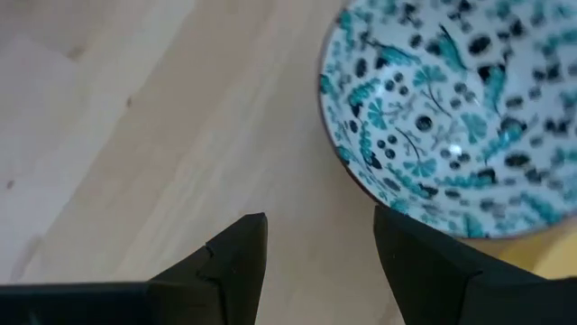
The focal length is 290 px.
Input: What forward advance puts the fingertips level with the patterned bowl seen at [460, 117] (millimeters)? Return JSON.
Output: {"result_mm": 62}
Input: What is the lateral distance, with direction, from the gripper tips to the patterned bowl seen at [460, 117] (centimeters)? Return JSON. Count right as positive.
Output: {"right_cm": 8}
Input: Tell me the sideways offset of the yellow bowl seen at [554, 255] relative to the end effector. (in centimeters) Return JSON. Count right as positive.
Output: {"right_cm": 13}
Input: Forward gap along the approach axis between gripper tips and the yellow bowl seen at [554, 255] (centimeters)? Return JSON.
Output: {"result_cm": 3}
